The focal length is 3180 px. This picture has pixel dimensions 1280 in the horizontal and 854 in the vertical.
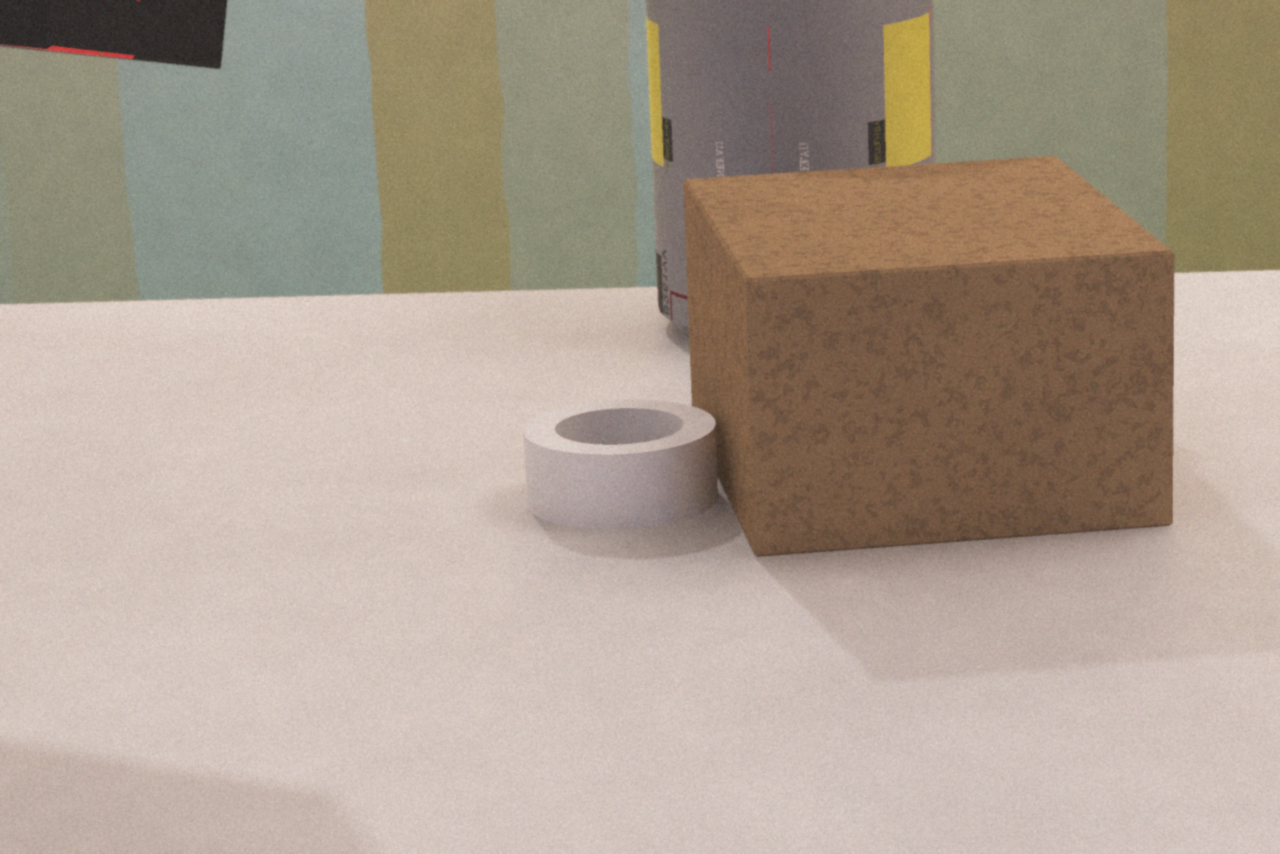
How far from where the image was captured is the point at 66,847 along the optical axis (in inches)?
23.54

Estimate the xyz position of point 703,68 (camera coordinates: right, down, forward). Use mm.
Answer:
(18, -101, 898)

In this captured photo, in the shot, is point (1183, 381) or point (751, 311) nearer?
point (751, 311)

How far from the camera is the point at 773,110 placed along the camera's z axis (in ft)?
2.929

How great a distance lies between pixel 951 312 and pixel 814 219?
6.1 centimetres

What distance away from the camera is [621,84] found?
3.983 metres

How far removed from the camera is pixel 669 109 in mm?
913

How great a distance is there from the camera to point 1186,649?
674mm

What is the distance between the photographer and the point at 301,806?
61.2cm

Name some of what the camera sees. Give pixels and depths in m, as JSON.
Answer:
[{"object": "box", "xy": [930, 354], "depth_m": 0.734}]

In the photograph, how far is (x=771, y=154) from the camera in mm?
896

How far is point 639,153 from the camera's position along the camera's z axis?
4005mm

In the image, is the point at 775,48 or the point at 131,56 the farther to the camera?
the point at 775,48

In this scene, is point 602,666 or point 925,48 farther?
point 925,48

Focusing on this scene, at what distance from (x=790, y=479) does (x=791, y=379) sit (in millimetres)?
24

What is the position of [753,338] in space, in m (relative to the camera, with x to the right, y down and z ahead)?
(0.026, -0.020, 0.728)

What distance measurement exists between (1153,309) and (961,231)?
5.2 centimetres
